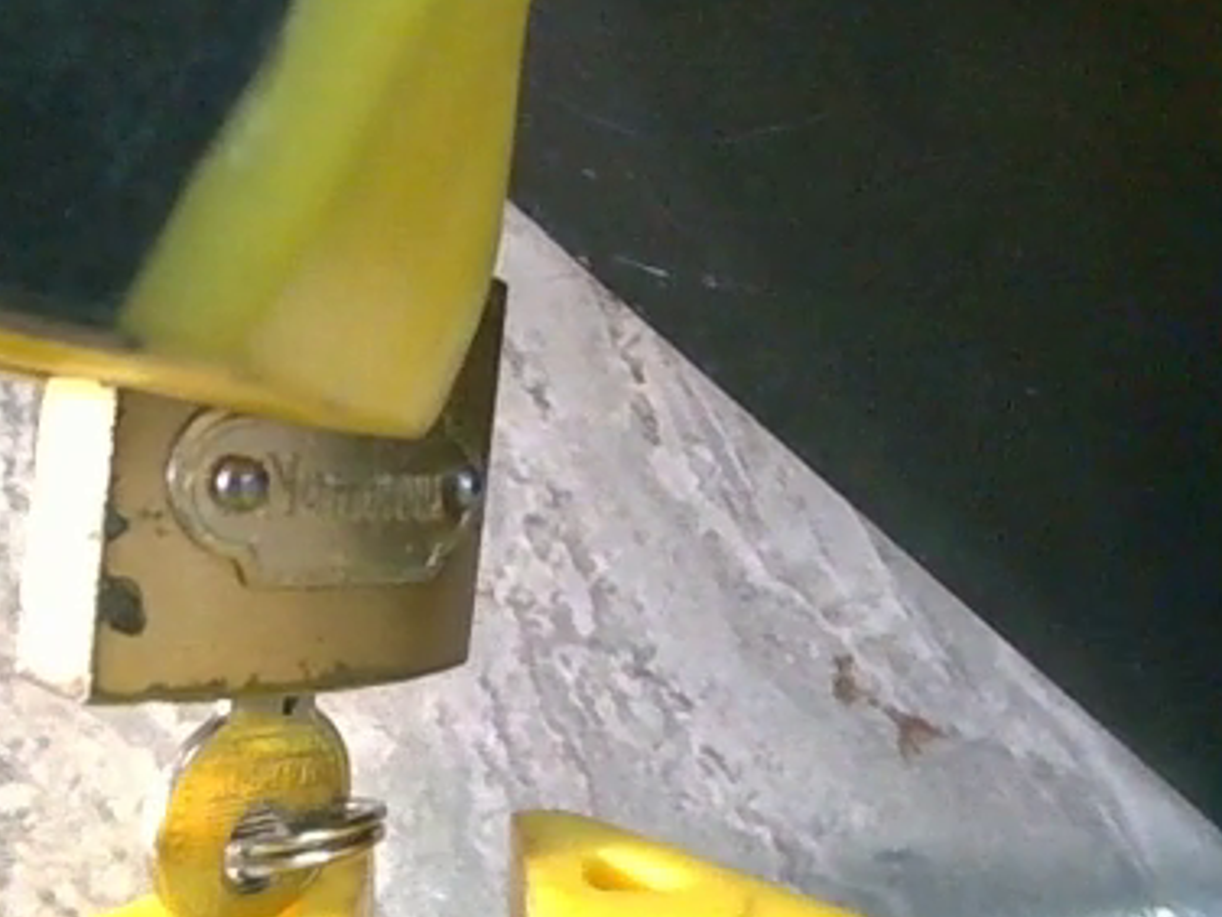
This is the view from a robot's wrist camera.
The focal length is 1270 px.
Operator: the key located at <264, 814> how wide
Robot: Around 13 mm
